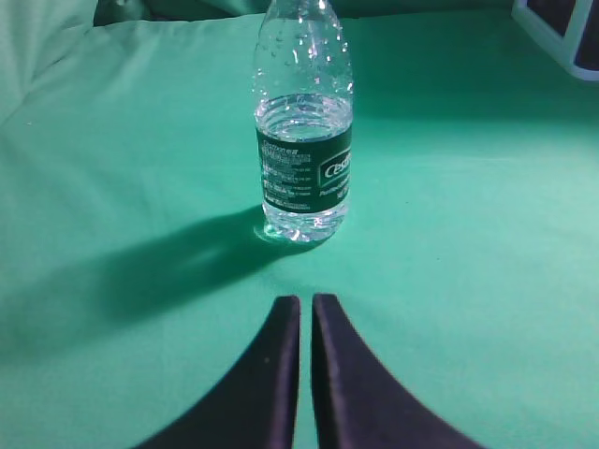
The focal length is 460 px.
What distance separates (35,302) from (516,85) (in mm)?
490

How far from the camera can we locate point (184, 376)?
0.248 m

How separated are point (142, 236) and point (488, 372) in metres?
0.239

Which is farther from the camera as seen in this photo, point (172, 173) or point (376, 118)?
point (376, 118)

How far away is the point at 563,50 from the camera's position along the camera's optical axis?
21.13 inches

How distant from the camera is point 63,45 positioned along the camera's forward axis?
58.0 cm

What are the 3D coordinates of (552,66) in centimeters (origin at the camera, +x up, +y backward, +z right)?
(16.5, -53.7, 29.3)

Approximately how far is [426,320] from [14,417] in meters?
0.225

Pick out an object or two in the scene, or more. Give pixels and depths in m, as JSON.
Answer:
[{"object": "green-clothed bench", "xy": [468, 282], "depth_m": 0.293}, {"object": "dark green label", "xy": [304, 175], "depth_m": 0.279}]

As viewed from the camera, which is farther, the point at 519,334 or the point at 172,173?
the point at 172,173

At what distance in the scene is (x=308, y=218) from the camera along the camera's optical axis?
301mm

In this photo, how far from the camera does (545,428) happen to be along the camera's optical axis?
0.730 feet

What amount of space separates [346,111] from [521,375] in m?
0.173

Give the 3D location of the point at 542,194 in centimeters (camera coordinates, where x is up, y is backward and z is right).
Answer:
(1.2, -35.8, 18.7)

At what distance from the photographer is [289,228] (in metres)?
0.311

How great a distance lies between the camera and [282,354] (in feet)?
0.287

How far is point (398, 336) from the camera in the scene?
0.263 m

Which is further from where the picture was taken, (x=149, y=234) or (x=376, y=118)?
(x=376, y=118)
